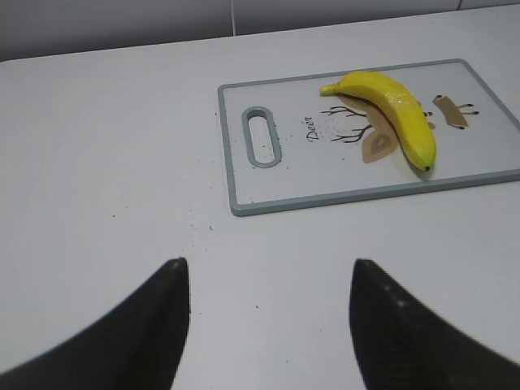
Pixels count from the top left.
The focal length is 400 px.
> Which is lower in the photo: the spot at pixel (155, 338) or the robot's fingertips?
The spot at pixel (155, 338)
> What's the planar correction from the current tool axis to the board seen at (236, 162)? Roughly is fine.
4 centimeters to the left, then 7 centimeters down
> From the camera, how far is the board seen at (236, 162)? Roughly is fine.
Around 47 centimeters
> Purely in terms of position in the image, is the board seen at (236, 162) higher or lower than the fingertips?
Higher
